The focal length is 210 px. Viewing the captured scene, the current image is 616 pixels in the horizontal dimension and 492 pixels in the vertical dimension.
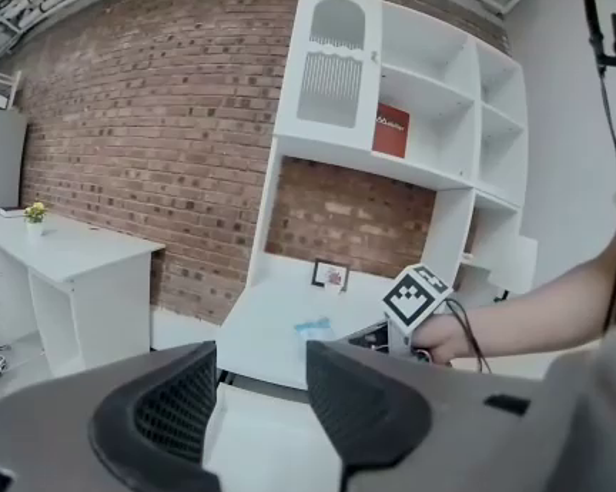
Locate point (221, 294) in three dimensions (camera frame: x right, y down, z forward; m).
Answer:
(-0.443, 0.260, 1.055)

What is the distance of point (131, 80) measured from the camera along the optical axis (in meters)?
0.794

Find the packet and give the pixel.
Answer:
(311, 330)

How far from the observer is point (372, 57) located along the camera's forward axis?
1.896 ft

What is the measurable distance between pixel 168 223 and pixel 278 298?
73.3 centimetres

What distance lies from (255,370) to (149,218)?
1.032m

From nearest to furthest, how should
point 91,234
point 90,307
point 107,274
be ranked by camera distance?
point 90,307 < point 107,274 < point 91,234

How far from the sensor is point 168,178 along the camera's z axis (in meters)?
0.927

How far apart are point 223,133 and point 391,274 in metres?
1.071

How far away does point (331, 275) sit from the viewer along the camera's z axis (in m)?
0.873

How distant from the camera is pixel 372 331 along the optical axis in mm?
329

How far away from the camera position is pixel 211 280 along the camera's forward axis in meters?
1.037

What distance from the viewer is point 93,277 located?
536mm

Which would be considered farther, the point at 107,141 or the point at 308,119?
the point at 107,141

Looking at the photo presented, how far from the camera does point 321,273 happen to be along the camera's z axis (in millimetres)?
934

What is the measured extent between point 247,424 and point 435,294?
0.499m

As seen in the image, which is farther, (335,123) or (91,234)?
(91,234)

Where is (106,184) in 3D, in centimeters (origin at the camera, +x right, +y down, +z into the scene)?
(-117.7, -36.4, 90.3)

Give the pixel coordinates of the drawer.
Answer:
(258, 449)
